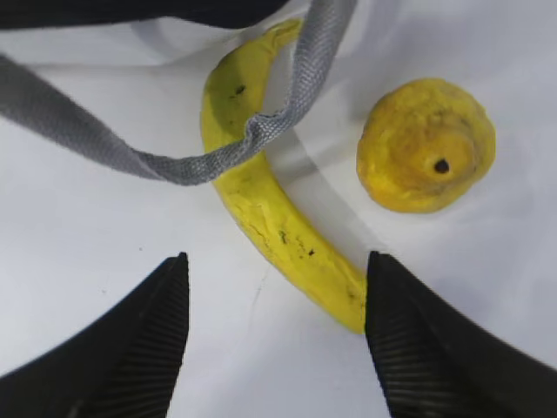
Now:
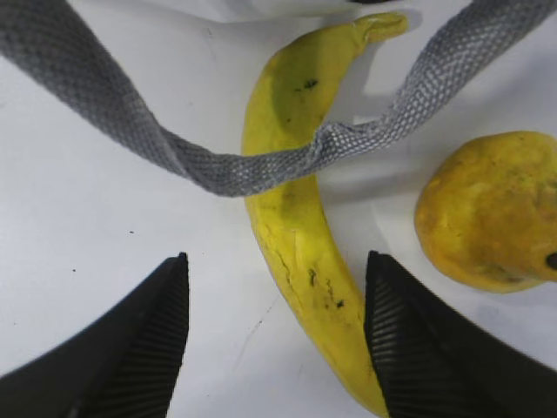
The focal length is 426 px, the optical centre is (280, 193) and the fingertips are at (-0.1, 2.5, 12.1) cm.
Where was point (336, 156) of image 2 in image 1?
[266, 139]
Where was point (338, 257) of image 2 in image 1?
[301, 216]
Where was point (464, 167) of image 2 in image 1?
[376, 121]
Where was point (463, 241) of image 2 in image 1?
[388, 177]
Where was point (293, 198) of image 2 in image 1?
[250, 179]
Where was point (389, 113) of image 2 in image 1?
[288, 98]
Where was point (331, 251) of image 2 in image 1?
[293, 213]
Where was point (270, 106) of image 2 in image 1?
[213, 116]
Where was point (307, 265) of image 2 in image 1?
[277, 228]
